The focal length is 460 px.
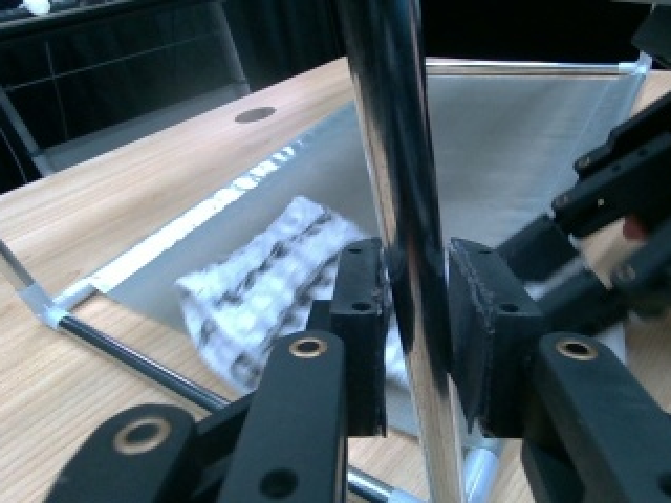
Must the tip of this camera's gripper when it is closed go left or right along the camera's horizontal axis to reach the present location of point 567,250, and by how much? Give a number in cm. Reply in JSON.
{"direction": "right", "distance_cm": 8.2}

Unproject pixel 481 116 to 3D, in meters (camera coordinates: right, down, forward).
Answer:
(0.139, -0.128, 0.422)

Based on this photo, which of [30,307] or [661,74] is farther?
[661,74]

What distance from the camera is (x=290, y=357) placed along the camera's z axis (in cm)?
6.8

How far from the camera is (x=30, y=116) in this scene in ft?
5.037

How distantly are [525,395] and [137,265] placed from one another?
11.85 inches

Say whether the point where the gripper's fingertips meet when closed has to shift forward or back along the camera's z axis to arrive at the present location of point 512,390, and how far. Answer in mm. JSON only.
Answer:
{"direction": "back", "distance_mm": 38}

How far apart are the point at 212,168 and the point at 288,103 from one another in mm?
177

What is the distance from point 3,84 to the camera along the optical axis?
144.6cm

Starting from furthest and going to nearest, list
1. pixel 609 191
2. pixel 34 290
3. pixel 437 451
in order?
pixel 34 290 → pixel 609 191 → pixel 437 451

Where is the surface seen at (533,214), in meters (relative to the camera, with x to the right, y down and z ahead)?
(0.125, -0.023, 0.276)

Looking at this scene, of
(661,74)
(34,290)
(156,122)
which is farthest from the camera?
(156,122)

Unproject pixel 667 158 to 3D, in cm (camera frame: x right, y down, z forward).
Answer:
(12.2, -3.4, 15.7)

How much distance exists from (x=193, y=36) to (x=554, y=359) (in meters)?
1.937

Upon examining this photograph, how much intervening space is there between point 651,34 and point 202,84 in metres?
1.888

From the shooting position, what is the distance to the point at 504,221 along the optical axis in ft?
0.910

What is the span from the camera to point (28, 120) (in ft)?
5.020

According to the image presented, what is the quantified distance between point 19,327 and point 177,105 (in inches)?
67.22

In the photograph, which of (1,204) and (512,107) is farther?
(1,204)

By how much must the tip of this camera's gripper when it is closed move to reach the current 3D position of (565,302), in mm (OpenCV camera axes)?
(59, 10, 36)

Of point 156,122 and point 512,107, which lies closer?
point 512,107

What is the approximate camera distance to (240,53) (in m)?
1.793

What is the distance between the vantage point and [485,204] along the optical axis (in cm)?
29.8

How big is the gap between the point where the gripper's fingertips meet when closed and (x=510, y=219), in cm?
19.1

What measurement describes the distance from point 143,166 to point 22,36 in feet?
2.662

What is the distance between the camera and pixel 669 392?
163mm

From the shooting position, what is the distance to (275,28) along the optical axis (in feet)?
6.895
